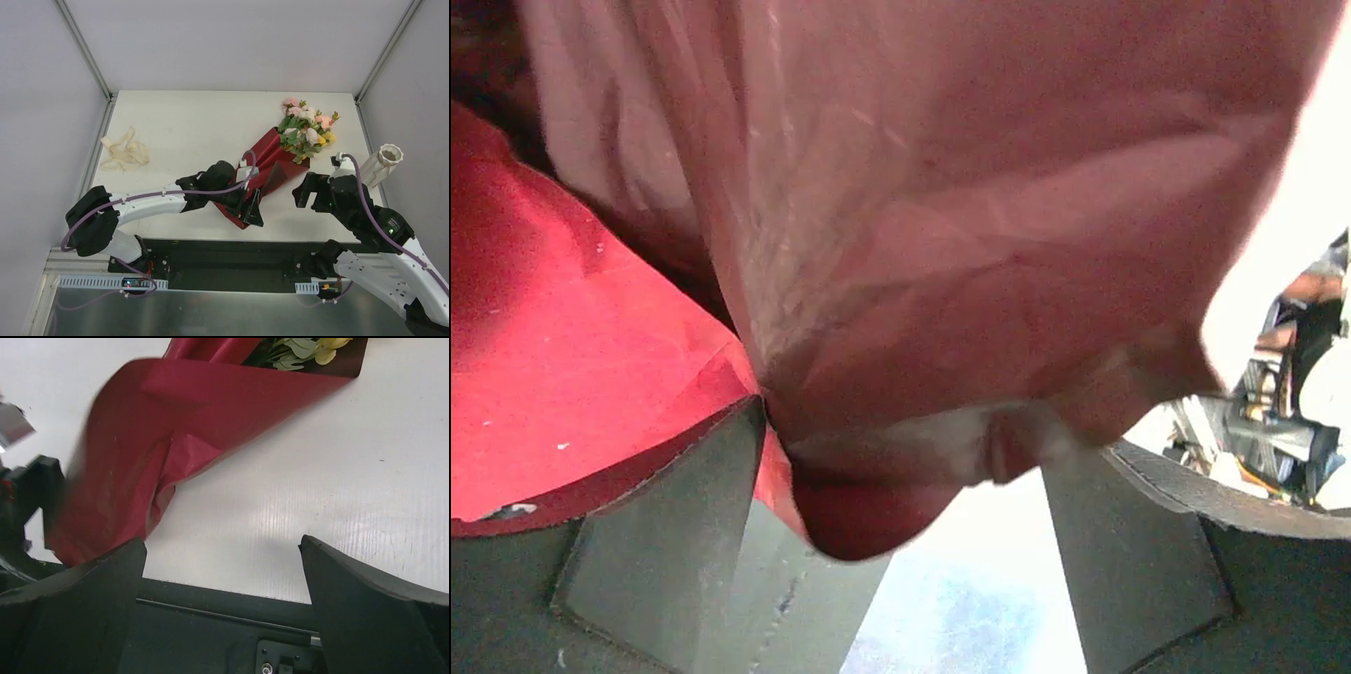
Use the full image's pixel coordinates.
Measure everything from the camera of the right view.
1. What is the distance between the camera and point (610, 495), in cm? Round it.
8 centimeters
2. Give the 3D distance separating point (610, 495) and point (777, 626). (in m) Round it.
0.24 meters
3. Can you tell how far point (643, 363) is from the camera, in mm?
214 millimeters
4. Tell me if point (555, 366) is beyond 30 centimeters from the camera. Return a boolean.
false
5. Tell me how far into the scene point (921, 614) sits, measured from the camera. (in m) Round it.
0.38 meters
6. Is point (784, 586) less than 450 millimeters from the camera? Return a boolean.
true
